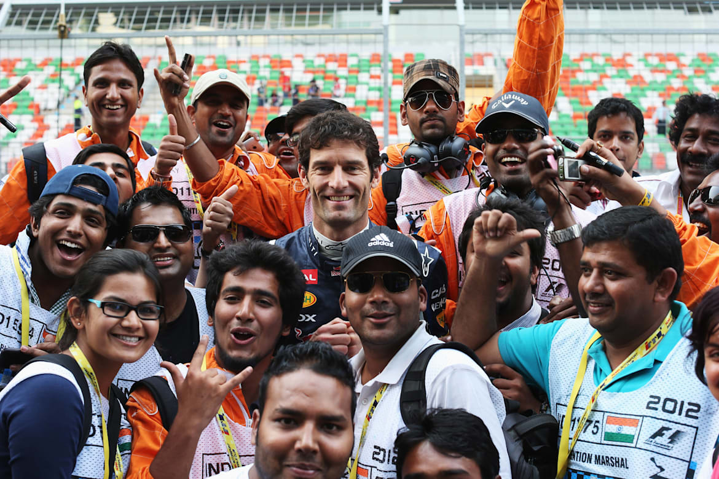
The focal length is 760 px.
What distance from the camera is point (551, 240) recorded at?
349cm

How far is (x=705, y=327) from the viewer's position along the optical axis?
262 cm

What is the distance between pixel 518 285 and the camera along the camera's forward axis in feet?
12.1

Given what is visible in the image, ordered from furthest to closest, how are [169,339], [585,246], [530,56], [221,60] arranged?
[221,60], [530,56], [169,339], [585,246]

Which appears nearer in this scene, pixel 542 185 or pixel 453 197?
pixel 542 185

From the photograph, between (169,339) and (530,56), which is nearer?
(169,339)

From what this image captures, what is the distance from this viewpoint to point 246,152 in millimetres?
5477

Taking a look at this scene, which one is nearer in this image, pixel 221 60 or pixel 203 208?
pixel 203 208

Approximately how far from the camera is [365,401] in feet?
9.98

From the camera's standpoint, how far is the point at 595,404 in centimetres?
293

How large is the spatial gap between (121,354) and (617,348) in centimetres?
200

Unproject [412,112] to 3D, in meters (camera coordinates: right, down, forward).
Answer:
(0.35, -0.84, 4.95)

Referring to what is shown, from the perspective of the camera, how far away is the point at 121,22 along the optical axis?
8.97 m

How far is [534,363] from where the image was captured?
10.8 ft

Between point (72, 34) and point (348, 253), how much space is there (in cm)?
649

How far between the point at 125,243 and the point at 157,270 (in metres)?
0.72

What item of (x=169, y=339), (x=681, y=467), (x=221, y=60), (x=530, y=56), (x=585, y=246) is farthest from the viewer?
(x=221, y=60)

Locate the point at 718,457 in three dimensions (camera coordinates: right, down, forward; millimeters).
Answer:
(1174, 712, 2473)

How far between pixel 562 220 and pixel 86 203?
2357 mm

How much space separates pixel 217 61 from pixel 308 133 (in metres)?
4.62

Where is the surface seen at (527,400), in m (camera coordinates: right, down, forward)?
(0.72, 0.69, 3.25)

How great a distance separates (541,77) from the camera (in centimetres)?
475

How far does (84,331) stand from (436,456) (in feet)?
5.05
